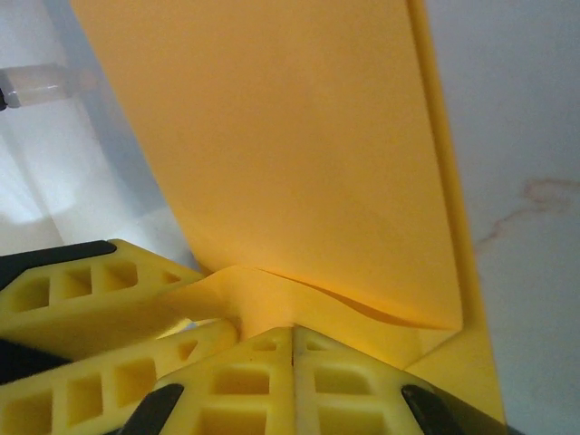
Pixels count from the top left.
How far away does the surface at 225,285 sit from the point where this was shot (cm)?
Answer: 11.2 centimeters
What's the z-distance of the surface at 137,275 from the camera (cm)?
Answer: 11.7 centimeters
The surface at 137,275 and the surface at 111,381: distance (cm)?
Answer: 3.6 centimeters
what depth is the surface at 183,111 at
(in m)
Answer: 0.094 meters
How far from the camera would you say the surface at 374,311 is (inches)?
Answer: 2.8 inches
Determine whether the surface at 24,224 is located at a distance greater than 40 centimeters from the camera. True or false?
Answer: true
